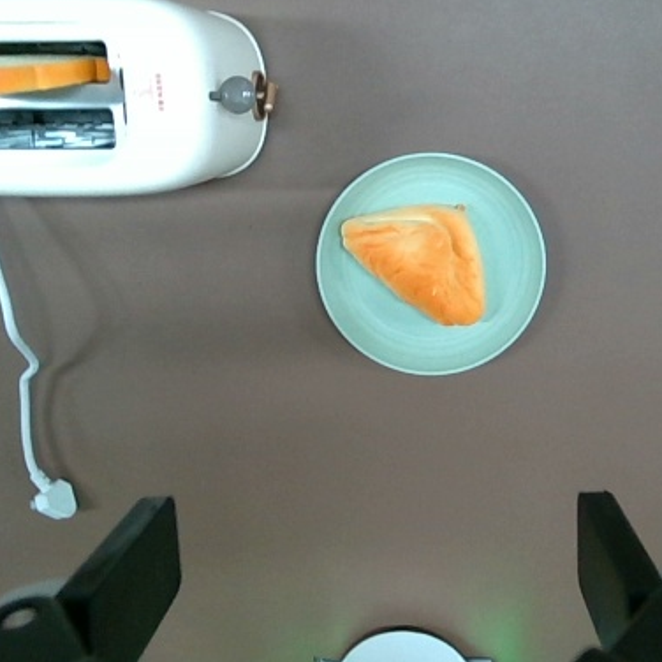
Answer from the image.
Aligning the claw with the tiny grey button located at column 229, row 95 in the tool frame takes 121mm to the left and 119mm up.
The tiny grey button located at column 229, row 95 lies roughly 349mm from the fingertips.
